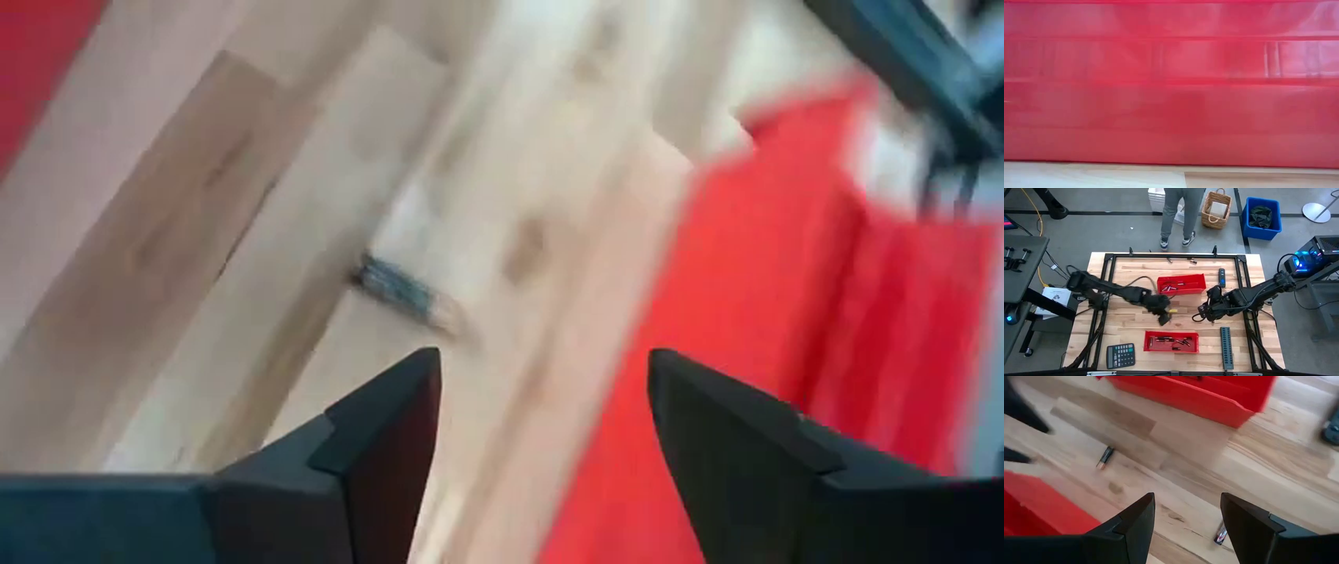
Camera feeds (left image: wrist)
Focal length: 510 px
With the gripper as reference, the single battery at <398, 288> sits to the left.
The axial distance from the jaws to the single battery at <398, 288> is one hundred six millimetres.
